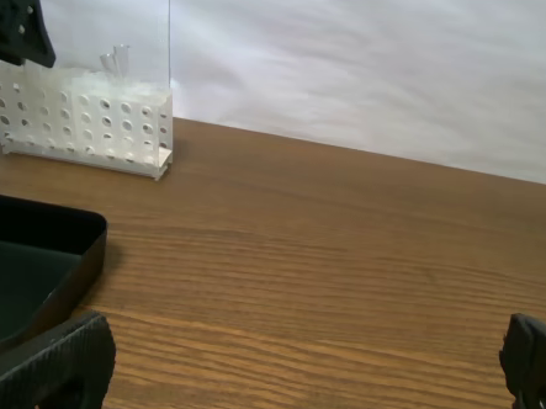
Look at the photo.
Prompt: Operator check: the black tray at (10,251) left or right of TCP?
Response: Left, as far as I can tell.

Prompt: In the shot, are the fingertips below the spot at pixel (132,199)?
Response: Yes.

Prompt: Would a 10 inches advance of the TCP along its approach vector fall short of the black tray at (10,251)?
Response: no

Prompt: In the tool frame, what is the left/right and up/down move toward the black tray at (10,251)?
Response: Move the gripper 9.6 inches left and 4.2 inches down.

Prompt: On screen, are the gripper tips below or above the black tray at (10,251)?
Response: The gripper tips appear below the black tray at (10,251) in the camera image.

